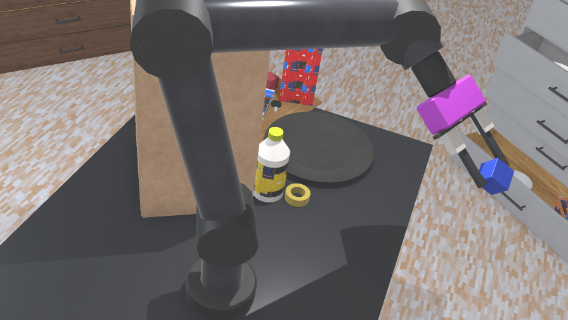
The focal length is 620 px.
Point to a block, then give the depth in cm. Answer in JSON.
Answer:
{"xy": [496, 176], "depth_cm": 99.0}

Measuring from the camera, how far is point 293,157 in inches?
56.77

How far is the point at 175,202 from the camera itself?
1.237 m

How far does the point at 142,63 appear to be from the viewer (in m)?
0.743

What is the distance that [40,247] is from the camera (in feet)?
3.804

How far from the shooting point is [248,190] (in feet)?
3.406

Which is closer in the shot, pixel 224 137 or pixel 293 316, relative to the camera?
pixel 224 137

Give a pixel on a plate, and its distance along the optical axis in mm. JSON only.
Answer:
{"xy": [324, 146], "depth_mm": 1485}

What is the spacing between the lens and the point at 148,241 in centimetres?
120.1

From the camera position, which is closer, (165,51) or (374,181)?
(165,51)

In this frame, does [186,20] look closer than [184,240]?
Yes

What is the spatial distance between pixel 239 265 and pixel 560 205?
1967 millimetres

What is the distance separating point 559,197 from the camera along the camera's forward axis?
2607 mm

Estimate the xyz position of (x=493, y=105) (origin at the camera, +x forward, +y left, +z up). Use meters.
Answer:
(2.786, -0.949, 0.248)

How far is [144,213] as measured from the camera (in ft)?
4.063

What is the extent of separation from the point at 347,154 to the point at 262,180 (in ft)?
0.907

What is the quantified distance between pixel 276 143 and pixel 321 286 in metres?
0.295

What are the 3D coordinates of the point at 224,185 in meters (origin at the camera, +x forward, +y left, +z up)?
(0.915, 0.088, -0.037)

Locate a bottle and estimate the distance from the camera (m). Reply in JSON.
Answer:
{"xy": [271, 167], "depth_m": 1.260}

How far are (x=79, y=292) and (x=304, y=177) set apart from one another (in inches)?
20.93
